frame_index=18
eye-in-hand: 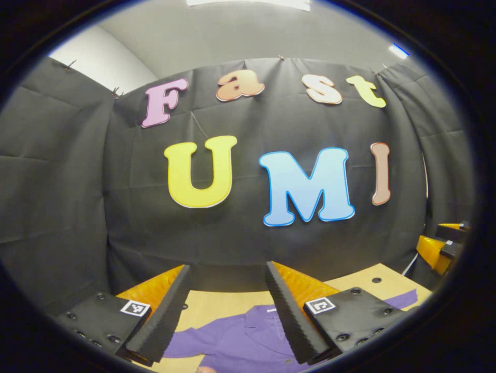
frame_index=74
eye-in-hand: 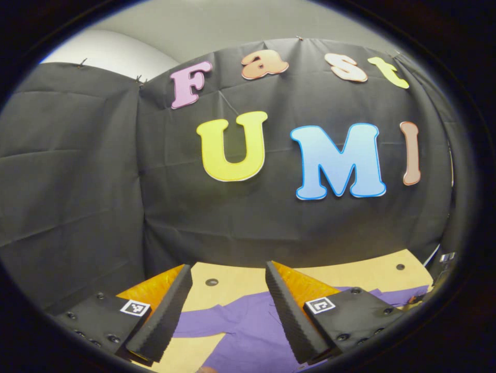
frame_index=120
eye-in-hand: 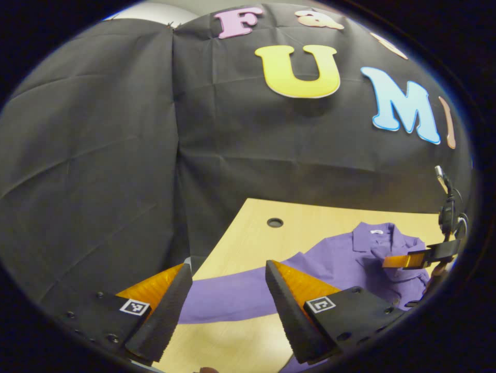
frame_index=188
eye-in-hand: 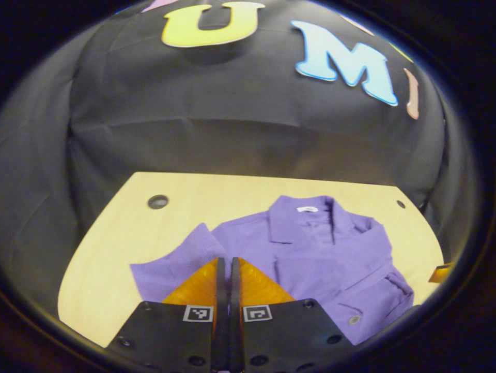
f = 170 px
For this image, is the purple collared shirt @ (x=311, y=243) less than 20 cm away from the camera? No.
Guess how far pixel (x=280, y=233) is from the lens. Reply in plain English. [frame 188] In camera coordinates, pixel (x=280, y=233) has a depth of 30.6 cm.
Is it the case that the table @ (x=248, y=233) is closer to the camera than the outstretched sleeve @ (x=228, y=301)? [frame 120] No.
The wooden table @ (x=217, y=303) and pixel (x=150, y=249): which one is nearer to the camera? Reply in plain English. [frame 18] Measured from the camera, the closer of the wooden table @ (x=217, y=303) and pixel (x=150, y=249) is the wooden table @ (x=217, y=303).
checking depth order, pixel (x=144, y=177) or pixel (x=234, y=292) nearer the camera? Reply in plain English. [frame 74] Depth-wise, of pixel (x=144, y=177) and pixel (x=234, y=292), the nearer is pixel (x=234, y=292).
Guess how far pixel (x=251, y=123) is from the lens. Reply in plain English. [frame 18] Pixel (x=251, y=123) has a depth from the camera of 73.2 cm.
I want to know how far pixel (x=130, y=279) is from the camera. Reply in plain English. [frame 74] The distance between the lens and pixel (x=130, y=279) is 69.0 cm.
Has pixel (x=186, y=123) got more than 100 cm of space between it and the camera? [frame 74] No.
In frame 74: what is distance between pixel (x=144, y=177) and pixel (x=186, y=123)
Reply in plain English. Taking depth into account, pixel (x=144, y=177) and pixel (x=186, y=123) are 49.4 cm apart.
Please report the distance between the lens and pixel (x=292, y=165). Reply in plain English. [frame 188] By my estimate, pixel (x=292, y=165) is 52.9 cm from the camera.
